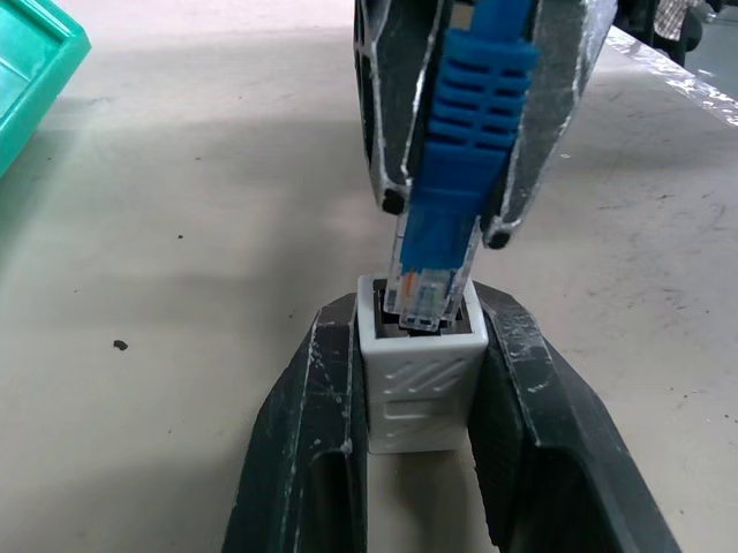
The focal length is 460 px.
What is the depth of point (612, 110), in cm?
18.3
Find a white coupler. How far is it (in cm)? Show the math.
Position in the image: (418, 386)
Edge pixels: (364, 365), (482, 358)
Size in the image = √((482 - 364)² + (365 - 358)²) = 118 px
Physical size ≈ 1.9 cm
Depth = focal length × physical size / size in the image = 460 × 1.9 / 118 = 7.4 cm
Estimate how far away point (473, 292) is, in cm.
8.0
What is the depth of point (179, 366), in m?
0.098
